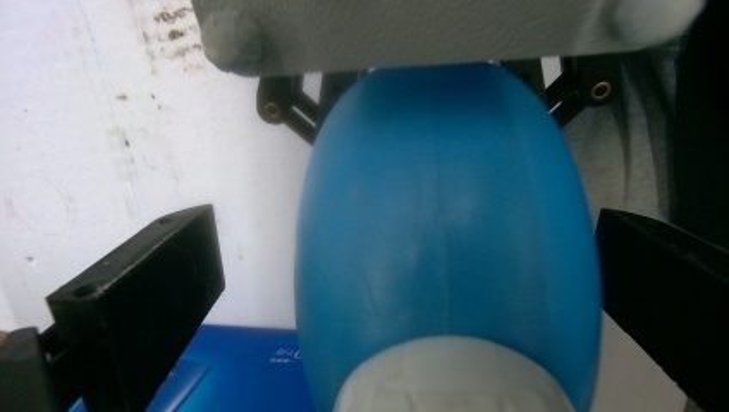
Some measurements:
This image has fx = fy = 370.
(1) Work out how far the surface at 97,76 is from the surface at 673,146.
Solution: Approximately 45.3 cm.
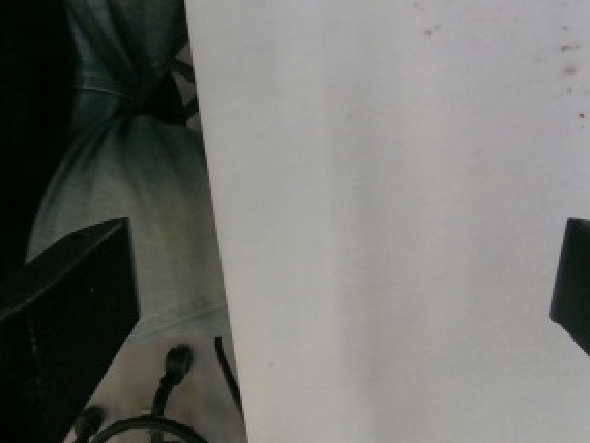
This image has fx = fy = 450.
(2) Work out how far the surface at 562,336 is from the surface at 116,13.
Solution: Approximately 40.1 cm.
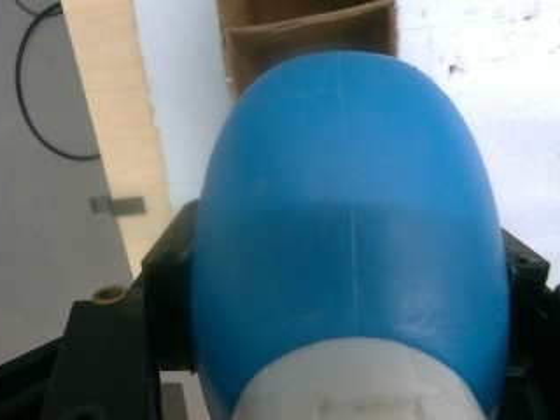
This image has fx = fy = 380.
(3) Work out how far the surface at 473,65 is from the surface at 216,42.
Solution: Approximately 25.4 cm.
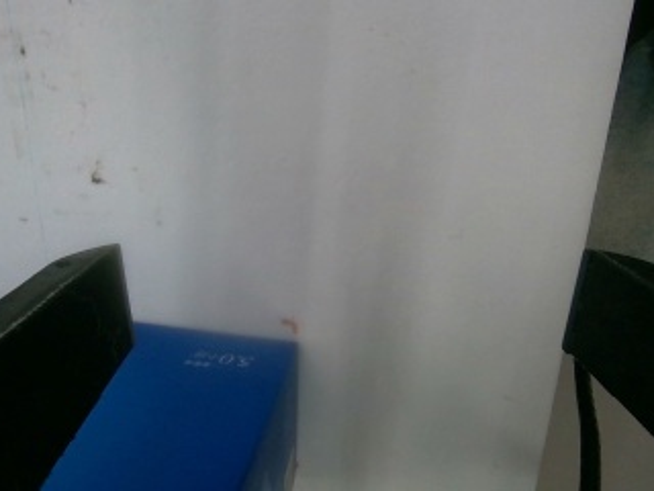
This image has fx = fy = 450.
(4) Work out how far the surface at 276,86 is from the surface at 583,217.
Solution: Approximately 16.1 cm.
